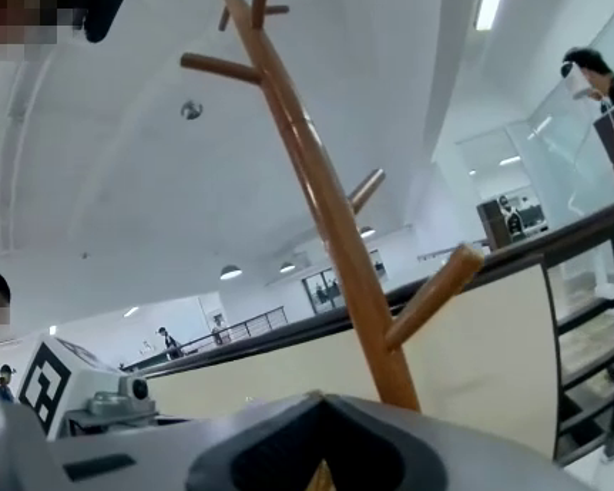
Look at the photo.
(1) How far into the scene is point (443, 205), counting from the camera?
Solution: That's 303.2 centimeters.
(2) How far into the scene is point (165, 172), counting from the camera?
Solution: That's 304.6 centimeters.
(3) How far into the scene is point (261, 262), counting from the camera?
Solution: That's 714.8 centimeters.
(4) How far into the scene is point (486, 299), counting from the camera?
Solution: That's 30.7 centimeters.
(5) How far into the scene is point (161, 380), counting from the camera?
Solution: That's 63.2 centimeters.
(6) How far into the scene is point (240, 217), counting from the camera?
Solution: That's 504.4 centimeters.
